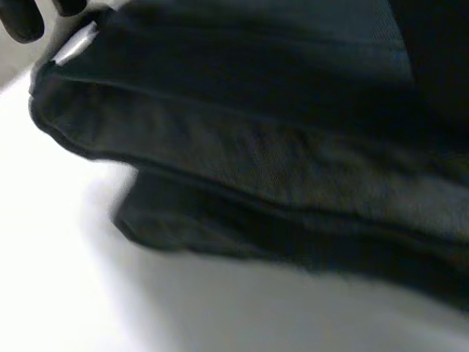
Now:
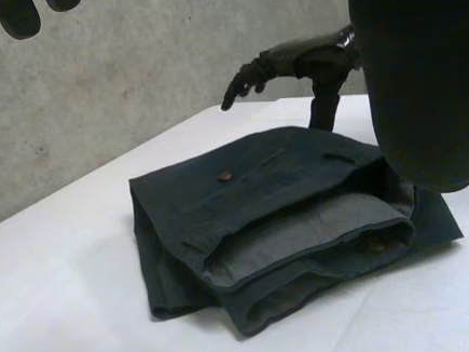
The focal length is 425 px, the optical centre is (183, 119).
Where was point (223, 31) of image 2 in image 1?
out of view
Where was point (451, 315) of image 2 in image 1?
out of view
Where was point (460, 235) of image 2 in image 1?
out of view
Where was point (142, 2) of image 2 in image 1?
out of view
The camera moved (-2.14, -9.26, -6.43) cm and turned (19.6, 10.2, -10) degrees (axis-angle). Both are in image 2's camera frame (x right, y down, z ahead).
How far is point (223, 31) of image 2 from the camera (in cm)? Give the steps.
In image 1: out of view, so can't triangulate
Depth ≈ 103.5 cm
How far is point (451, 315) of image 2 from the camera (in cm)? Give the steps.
In image 1: out of view, so can't triangulate
Depth ≈ 27.2 cm
